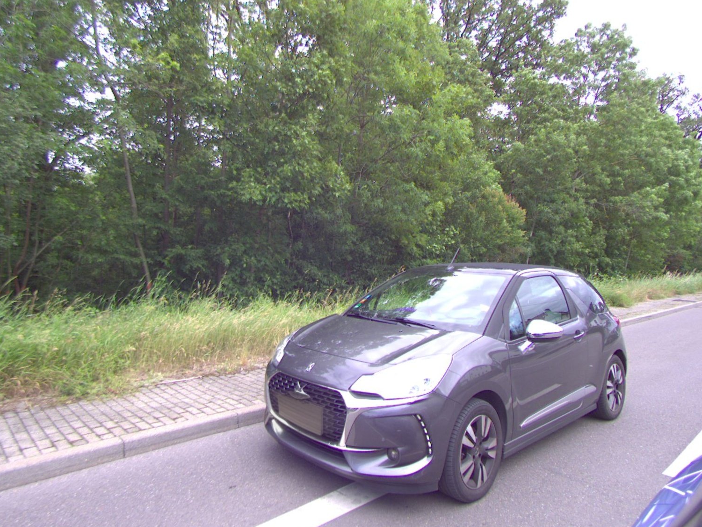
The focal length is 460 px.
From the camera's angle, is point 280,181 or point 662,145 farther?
point 662,145

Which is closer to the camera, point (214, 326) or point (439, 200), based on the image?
point (214, 326)

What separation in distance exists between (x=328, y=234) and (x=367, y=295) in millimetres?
11112

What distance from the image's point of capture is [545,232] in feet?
79.2

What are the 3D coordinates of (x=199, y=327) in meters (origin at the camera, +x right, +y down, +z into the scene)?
(-1.97, 0.80, 5.87)

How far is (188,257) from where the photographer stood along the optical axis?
40.1ft

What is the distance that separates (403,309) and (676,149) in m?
31.6

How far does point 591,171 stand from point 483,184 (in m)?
15.1

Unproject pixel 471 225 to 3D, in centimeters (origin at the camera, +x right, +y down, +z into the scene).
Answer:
(469, -145, 1889)

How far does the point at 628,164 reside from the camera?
26.6 m

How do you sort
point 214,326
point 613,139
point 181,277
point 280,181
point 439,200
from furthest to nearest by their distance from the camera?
point 613,139 → point 439,200 → point 181,277 → point 280,181 → point 214,326

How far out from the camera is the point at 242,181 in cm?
1148

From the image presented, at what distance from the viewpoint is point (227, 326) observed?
19.8 feet

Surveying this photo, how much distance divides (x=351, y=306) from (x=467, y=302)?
5.19 ft

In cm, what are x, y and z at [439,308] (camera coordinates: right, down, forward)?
(87, 43, 473)

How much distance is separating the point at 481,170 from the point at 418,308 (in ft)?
50.4

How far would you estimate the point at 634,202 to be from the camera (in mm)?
29294

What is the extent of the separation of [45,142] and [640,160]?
2767 cm

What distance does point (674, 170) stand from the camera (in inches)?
1147

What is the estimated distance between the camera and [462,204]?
18.7 metres

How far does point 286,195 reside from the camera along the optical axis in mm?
11680

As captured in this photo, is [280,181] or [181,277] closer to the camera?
[280,181]

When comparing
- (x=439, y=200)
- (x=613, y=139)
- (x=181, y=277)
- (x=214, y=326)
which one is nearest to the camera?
(x=214, y=326)
